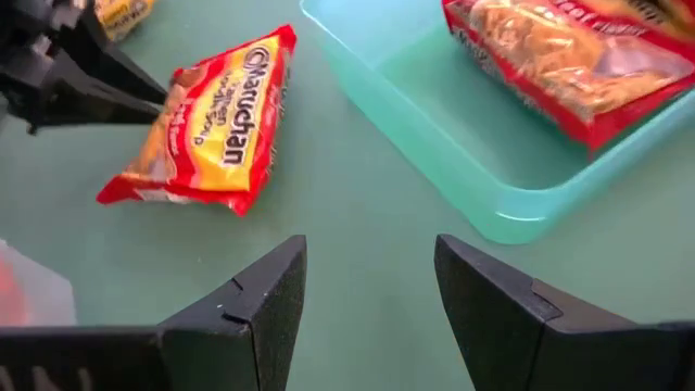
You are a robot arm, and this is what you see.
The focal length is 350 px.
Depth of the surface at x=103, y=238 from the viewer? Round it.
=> approx. 25 cm
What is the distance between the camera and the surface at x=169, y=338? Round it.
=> approx. 4 cm
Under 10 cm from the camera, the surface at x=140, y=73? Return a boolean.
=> false
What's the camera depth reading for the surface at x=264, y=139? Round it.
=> approx. 20 cm
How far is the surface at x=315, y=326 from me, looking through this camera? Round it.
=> approx. 18 cm
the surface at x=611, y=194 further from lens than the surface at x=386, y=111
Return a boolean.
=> false
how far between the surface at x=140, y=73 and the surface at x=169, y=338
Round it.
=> approx. 28 cm
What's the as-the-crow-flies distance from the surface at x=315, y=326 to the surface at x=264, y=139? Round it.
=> approx. 10 cm
